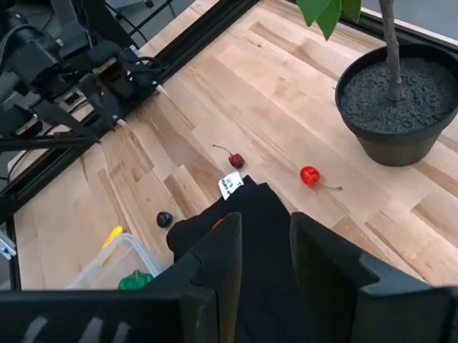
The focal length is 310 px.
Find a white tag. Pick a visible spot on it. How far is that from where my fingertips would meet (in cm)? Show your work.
Where the fingertips would meet: pixel (271, 225), depth ≈ 10.9 cm
White tag: pixel (231, 182), depth ≈ 46.1 cm
Ahead = object depth - fingertip depth = 46.1 - 10.9 = 35.2 cm
Right of the fingertips ≈ -2.5 cm
Down from the fingertips ≈ -0.4 cm
Total distance = sqrt(ahead^2 + right^2 + down^2) = sqrt(35.2^2 + (-2.5)^2 + (-0.4)^2) = 35.3 cm
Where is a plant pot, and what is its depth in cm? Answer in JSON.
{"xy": [394, 149], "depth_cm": 32.3}
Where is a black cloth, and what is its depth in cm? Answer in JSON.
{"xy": [271, 315], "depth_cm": 34.2}
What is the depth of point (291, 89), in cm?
50.9
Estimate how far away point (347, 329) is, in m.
0.062
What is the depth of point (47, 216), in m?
0.605
